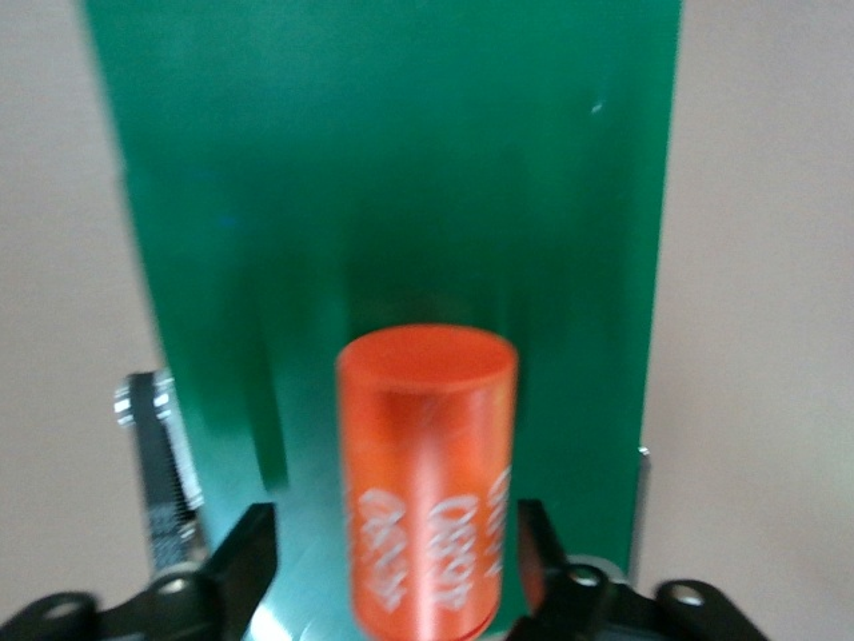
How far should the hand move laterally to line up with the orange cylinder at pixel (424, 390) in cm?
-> Right: 0.9 centimeters
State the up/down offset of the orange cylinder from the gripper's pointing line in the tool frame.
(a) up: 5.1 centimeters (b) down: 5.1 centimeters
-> (a) up: 5.1 centimeters
